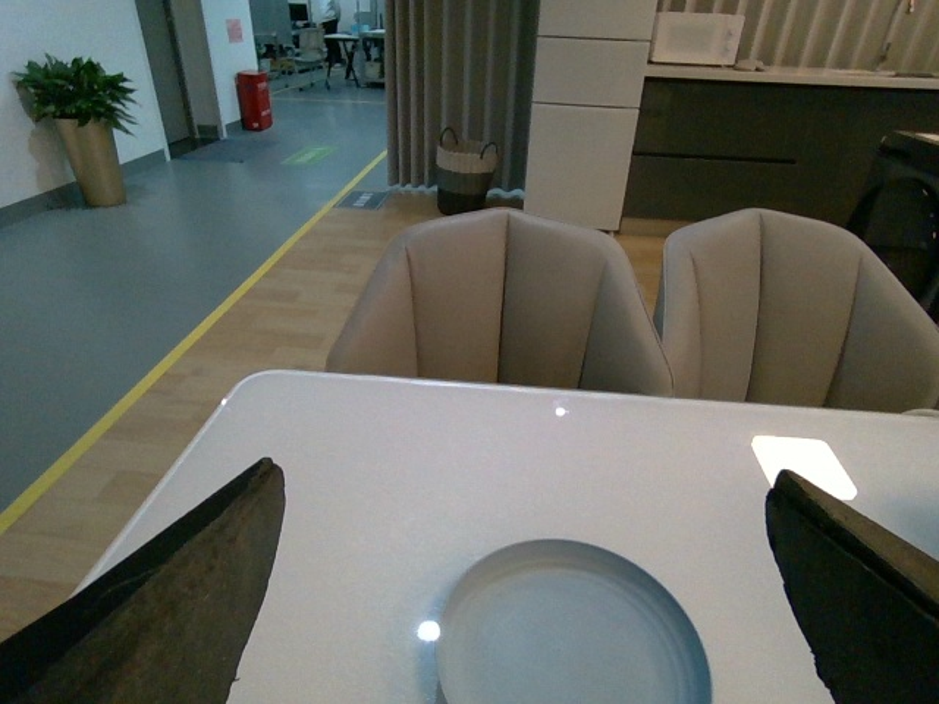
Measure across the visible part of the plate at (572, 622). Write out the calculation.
True span: about 19.4 cm
Edge pixels: (440, 621), (690, 621)
Apparent span = 690 - 440 = 250 px
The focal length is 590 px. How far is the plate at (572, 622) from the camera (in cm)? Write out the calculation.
Depth = focal length * true span / apparent span = 590 * 19.4 / 250 = 45.8 cm
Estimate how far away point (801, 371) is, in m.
0.915
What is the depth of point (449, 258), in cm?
84.1
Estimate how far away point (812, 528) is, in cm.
8.6
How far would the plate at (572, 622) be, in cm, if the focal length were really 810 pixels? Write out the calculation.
Depth = focal length * true span / apparent span = 810 * 19.4 / 250 = 62.9 cm
